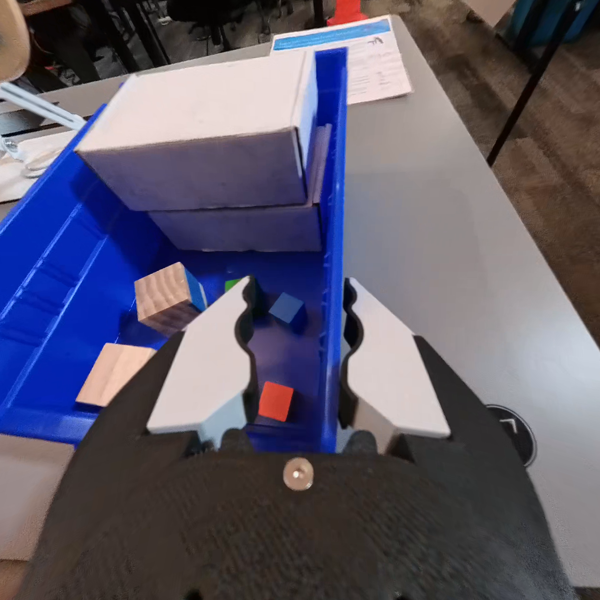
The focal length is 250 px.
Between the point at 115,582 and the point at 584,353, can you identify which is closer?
the point at 115,582

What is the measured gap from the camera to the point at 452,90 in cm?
155.2

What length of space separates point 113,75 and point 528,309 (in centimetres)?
351.6

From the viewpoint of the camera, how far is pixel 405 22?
211.6cm

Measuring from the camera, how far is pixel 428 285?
0.671ft

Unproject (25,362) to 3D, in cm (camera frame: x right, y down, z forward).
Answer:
(-18.3, 4.2, 16.8)

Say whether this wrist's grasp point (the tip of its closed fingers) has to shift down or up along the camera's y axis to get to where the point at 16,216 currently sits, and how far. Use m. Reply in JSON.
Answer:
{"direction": "up", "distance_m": 0.040}

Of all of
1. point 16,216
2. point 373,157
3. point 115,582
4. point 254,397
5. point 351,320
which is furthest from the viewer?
point 373,157

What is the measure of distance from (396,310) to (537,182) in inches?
56.95

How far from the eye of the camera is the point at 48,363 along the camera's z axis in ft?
0.586

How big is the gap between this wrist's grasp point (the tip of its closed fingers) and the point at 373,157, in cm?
21.9

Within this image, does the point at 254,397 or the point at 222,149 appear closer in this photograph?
the point at 254,397

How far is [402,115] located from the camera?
31.7cm

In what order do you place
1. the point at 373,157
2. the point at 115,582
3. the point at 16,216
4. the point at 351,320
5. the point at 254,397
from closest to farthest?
the point at 115,582 < the point at 254,397 < the point at 351,320 < the point at 16,216 < the point at 373,157

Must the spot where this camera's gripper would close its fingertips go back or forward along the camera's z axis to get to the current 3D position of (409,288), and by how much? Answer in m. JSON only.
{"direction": "forward", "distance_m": 0.053}

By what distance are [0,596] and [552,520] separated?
32.3 cm

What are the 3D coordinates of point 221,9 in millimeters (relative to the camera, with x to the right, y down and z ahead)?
(-500, -1850, 1603)

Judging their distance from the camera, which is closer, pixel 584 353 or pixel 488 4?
pixel 584 353

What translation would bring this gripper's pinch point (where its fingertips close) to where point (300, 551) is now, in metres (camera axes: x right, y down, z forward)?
(0.000, 0.055, -0.112)

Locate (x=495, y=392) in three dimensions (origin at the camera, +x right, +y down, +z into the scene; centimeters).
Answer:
(12.6, 6.0, 16.2)

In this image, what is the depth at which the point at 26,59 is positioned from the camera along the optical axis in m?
0.240

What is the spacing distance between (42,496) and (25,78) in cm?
254.7

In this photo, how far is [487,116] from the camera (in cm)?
138.3

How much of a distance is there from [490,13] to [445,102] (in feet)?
7.784

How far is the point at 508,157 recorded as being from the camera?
1218 millimetres

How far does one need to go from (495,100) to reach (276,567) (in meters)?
2.141

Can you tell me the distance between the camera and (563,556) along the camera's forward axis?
124 mm
